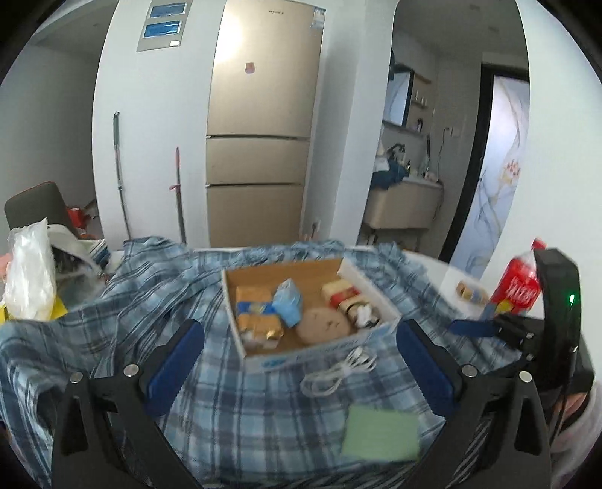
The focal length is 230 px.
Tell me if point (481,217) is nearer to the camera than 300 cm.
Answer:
Yes.
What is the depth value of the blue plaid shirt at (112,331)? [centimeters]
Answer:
22.4 cm.
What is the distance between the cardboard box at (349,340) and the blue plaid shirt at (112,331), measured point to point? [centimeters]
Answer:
33.0 cm.
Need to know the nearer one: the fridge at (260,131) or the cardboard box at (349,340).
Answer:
The cardboard box.
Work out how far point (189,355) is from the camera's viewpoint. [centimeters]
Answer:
8.6 cm.
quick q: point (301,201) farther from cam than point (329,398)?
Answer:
Yes.
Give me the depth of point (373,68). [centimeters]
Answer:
101.9 cm.
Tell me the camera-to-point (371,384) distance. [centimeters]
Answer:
26.2 cm.
